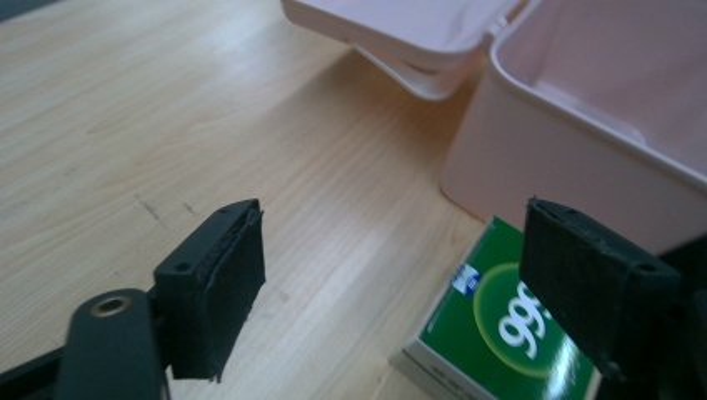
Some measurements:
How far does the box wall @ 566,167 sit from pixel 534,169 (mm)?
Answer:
21 mm
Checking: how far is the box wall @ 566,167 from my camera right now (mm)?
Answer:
242 mm
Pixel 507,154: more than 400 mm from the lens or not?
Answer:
Nope
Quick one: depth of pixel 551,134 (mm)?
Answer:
236 mm
